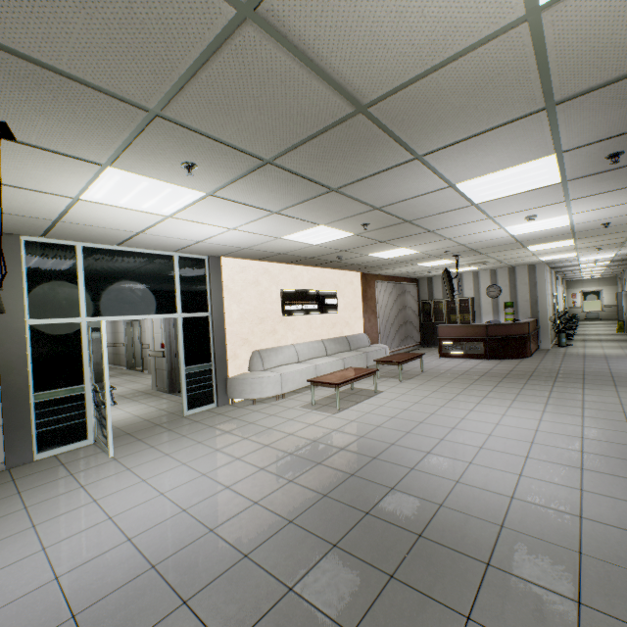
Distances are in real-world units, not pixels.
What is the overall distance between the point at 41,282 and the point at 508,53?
611 cm

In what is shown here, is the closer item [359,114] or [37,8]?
[37,8]

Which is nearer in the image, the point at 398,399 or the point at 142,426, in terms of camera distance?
the point at 142,426

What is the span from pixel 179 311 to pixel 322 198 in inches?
157

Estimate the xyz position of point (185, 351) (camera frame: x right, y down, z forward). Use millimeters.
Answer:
(-2611, 770, 6402)

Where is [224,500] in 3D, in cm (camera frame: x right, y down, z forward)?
(-92, 194, 326)

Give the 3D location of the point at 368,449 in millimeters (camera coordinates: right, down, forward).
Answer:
(750, 1839, 4250)

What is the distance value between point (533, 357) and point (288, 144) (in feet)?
36.8

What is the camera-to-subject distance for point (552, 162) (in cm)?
326

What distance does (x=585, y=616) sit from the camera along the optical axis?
1.84m

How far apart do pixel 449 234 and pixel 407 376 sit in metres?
4.08

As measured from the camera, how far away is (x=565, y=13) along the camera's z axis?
157 centimetres

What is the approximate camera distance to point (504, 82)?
6.68ft

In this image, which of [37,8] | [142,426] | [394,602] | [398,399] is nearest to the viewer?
[37,8]

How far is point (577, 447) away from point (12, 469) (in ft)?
24.5

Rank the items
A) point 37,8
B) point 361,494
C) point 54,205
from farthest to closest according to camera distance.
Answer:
point 54,205, point 361,494, point 37,8

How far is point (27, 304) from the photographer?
15.1ft

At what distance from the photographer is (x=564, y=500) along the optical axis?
9.55 feet

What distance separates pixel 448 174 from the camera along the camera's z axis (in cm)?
341

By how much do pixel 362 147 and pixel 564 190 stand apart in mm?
3258

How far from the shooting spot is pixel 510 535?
8.25 feet

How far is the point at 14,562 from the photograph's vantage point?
2.56 metres
